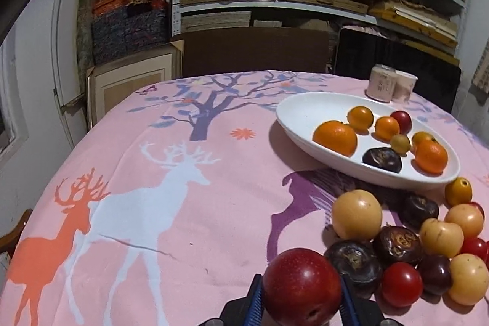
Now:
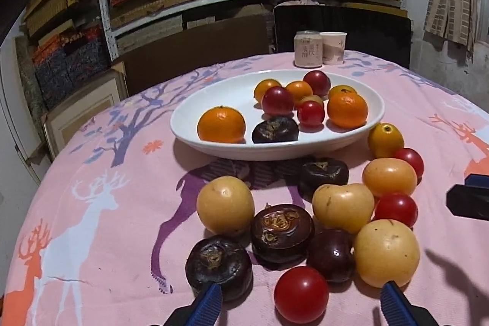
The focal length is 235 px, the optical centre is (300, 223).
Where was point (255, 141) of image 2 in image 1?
[365, 162]
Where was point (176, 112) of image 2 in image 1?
[280, 109]
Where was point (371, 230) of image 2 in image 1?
[464, 260]
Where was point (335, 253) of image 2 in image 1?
[442, 273]
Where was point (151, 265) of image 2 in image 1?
[266, 253]
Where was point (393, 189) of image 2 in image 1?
[471, 233]
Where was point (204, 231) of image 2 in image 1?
[320, 233]
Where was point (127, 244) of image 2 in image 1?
[229, 225]
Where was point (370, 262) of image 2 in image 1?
[464, 283]
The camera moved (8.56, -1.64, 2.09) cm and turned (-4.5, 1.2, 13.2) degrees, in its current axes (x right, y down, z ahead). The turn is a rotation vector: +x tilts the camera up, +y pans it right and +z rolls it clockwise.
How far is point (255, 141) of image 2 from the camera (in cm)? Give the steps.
Match in image 1: (365, 162)
Lens distortion: too large to triangulate
Depth ≈ 20.4 cm
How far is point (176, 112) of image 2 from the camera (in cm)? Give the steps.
Match in image 1: (280, 109)
Lens distortion: too large to triangulate
Depth ≈ 23.4 cm
